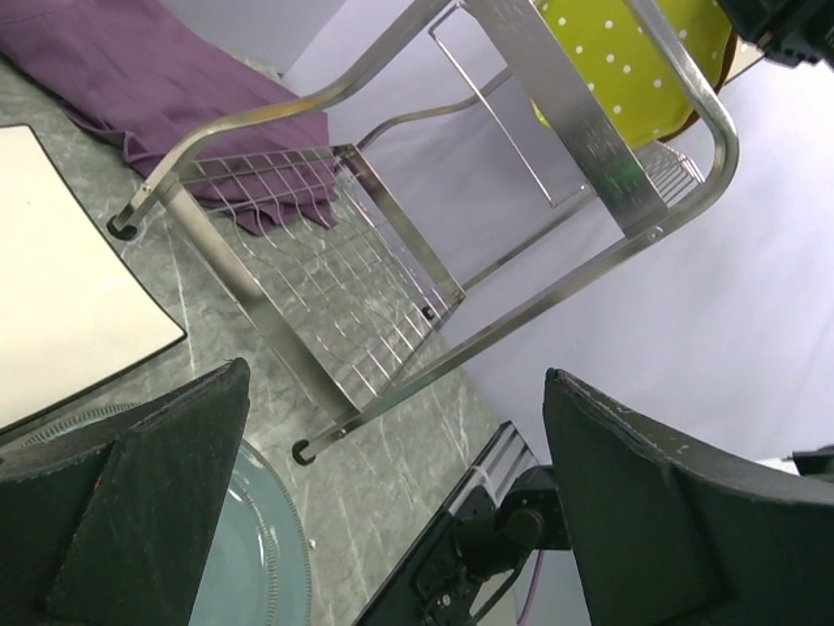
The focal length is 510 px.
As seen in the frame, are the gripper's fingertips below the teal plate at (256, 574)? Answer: no
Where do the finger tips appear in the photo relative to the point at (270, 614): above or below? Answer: above
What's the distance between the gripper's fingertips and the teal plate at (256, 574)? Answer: 0.288 m
